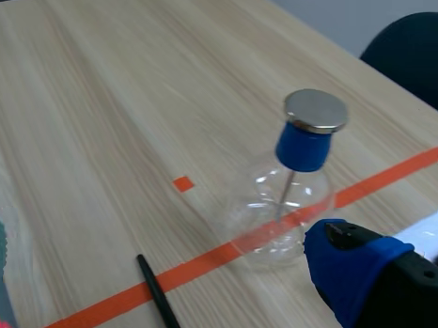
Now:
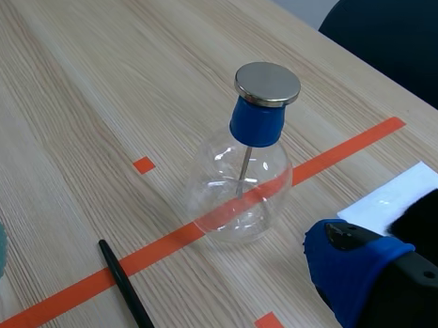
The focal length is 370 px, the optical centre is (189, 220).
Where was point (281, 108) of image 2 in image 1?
[329, 135]
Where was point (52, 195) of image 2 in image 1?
[94, 209]
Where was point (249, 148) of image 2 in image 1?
[292, 173]
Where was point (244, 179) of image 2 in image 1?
[285, 202]
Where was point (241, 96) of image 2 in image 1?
[289, 121]
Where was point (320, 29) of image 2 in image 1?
[362, 57]
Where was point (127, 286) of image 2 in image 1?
[163, 301]
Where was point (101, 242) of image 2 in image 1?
[140, 256]
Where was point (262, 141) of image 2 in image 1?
[308, 166]
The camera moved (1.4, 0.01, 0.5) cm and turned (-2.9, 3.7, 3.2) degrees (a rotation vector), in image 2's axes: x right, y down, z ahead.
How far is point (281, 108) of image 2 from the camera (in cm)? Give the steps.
Same point in image 1: (329, 135)
Lens distortion: small
Without the rotation = (329, 135) rotated by (2.9, -3.7, -3.2) degrees = (299, 110)
Shift in x = 299 - 281 = 18 px
Pixels from centre = 299 - 189 = 110 px
Depth = (focal length * move right - pixels from centre * move ahead) / shift = (370 * 1.4 - 110 * 0.5) / 18 = (518 - 55) / 18 = 463 / 18 = 25.7 cm
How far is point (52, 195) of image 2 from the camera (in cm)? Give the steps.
Same point in image 1: (94, 209)
Lens distortion: small
Without the rotation = (94, 209) rotated by (2.9, -3.7, -3.2) degrees = (67, 196)
Shift in x = 67 - 52 = 15 px
Pixels from centre = 67 - 189 = -122 px
Depth = (focal length * move right - pixels from centre * move ahead) / shift = (370 * 1.4 - (-122) * 0.5) / 15 = (518 - (-61)) / 15 = 579 / 15 = 38.6 cm
